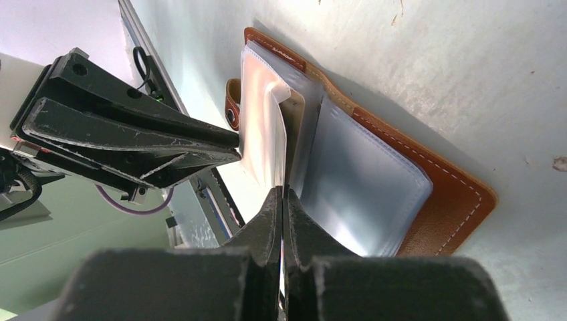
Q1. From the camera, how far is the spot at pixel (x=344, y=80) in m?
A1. 0.127 metres.

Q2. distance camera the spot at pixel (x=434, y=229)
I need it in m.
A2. 0.104 metres.

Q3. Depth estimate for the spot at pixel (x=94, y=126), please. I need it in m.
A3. 0.177 metres.

